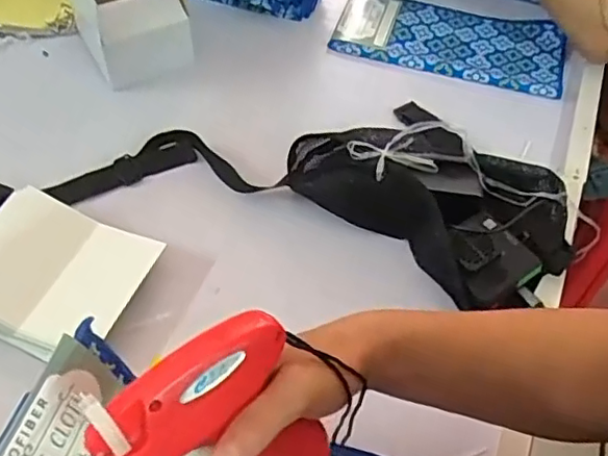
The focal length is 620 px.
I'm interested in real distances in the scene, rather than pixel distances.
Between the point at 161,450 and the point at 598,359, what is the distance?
262 millimetres

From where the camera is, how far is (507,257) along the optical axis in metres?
0.555

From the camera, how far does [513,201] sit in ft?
1.937

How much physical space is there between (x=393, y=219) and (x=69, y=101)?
0.397 meters

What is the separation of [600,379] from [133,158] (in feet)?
1.564

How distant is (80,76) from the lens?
28.92 inches

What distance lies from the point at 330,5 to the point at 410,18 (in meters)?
0.119

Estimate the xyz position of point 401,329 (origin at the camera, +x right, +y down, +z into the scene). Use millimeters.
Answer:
(57, 59, 363)

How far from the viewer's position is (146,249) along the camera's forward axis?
573mm

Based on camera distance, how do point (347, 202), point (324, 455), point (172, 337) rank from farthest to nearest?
point (347, 202) > point (172, 337) > point (324, 455)

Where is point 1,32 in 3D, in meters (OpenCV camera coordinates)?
(-0.375, -0.243, 0.770)

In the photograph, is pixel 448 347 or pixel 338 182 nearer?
pixel 448 347

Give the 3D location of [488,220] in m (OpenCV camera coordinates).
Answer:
(0.174, -0.008, 0.580)

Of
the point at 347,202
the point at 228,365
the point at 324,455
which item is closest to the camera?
the point at 228,365

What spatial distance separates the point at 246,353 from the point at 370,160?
318 millimetres

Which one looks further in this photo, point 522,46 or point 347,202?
point 522,46

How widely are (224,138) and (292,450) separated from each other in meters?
0.461

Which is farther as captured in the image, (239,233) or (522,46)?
(522,46)

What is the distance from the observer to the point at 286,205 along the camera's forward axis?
0.624 metres

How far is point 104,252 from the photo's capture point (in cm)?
57.3

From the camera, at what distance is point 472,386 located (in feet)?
1.237

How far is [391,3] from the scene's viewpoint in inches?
32.98

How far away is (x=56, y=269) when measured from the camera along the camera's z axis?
1.846ft
